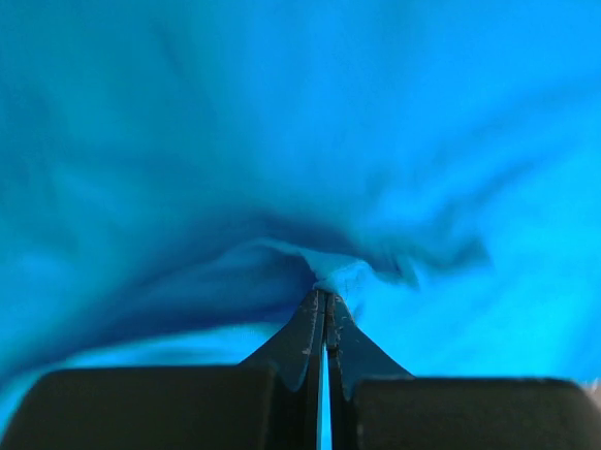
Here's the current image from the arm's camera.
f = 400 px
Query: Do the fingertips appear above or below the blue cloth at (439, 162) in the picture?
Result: below
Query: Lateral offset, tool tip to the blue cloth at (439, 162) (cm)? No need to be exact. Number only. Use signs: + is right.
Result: 5
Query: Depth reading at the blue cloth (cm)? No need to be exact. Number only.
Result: 18
